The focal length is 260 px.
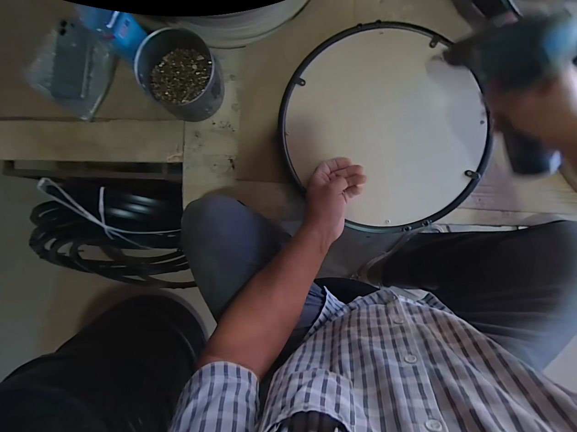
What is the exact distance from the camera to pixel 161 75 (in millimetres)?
501

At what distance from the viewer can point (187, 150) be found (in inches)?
21.31

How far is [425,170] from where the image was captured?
0.557 meters

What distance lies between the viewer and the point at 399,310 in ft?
1.264

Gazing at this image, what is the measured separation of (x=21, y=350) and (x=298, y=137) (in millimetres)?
875

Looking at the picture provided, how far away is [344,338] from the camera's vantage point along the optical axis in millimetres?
347

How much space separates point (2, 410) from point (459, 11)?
121.6cm

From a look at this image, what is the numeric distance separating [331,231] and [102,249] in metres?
0.821

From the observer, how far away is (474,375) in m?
0.237

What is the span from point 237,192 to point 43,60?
0.484 m

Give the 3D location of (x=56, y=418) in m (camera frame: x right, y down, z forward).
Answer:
(-0.511, 0.445, 0.573)

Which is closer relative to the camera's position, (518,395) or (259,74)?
(518,395)

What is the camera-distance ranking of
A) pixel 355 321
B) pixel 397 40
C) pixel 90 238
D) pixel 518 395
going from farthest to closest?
pixel 90 238
pixel 397 40
pixel 355 321
pixel 518 395

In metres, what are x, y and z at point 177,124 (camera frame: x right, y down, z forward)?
(-0.230, -0.191, 0.542)

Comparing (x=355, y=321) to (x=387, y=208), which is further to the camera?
(x=387, y=208)

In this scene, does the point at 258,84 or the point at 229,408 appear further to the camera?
the point at 258,84

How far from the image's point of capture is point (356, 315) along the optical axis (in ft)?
1.305

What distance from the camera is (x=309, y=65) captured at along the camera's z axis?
0.492 meters

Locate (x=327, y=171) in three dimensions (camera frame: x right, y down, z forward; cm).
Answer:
(6.7, -7.7, 45.4)

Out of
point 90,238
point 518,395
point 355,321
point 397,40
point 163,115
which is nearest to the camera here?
point 518,395

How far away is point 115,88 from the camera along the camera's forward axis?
537mm

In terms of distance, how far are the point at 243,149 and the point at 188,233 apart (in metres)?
0.217

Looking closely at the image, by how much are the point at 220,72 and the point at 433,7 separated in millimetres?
436
